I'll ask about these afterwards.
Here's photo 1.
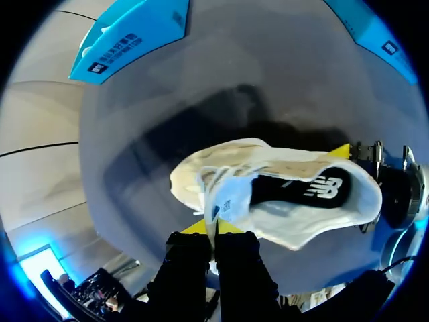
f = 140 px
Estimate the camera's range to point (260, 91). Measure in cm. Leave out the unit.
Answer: 19.3
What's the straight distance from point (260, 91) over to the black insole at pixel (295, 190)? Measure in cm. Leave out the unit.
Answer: 15.6
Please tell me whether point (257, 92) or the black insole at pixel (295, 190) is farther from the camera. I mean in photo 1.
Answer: point (257, 92)
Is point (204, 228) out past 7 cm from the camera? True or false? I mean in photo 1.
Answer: true
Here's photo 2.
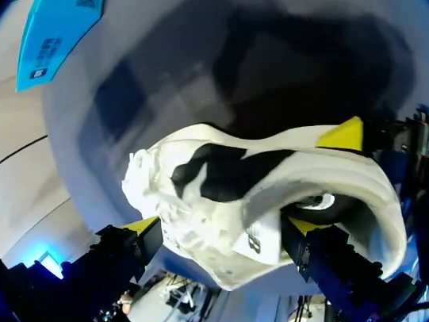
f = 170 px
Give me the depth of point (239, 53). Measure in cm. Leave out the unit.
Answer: 13.5
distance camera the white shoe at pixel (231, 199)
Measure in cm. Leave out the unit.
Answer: 9.4
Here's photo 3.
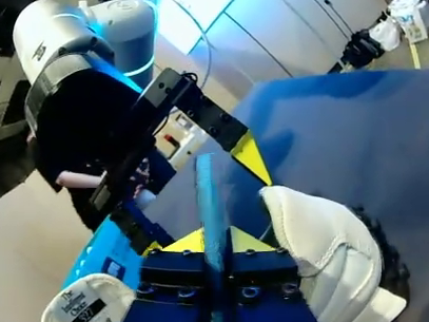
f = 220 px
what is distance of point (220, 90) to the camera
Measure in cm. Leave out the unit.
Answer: 210.6
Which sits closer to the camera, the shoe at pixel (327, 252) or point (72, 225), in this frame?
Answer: shoe at pixel (327, 252)
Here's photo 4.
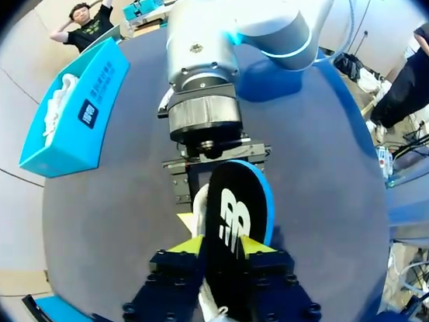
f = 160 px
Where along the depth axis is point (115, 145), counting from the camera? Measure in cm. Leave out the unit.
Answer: 31.9
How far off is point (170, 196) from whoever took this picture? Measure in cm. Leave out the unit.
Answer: 26.4
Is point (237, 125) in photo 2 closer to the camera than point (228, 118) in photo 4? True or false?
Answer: false
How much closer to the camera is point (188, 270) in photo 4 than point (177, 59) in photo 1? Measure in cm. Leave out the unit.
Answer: 15.3
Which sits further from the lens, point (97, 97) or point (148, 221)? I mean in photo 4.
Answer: point (97, 97)
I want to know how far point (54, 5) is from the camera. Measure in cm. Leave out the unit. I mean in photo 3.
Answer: 17.2
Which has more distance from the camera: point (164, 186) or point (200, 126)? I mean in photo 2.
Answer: point (200, 126)
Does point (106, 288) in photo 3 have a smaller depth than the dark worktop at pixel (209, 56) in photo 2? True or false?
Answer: true
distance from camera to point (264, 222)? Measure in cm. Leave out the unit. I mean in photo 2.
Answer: 8.5
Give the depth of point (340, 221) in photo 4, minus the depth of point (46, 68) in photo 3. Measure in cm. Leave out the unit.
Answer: 10.8
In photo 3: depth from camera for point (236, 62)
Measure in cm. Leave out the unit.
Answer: 195.4
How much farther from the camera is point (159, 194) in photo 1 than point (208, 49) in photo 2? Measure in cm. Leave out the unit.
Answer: 13.9
